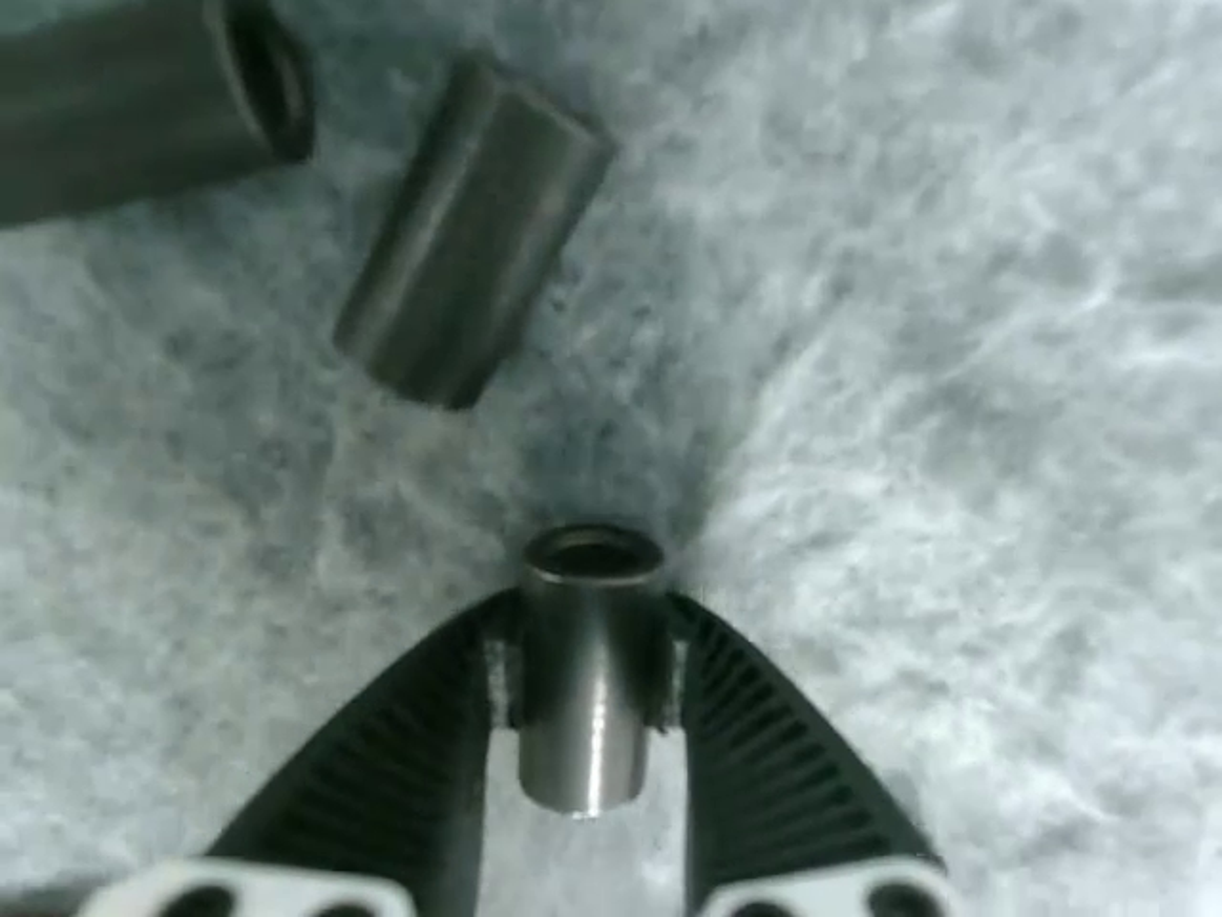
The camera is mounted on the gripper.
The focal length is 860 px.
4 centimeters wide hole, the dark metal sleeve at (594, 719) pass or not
Yep.
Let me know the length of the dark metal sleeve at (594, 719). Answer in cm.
3.8 centimeters.
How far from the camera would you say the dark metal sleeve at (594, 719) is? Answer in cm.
10.9 centimeters.
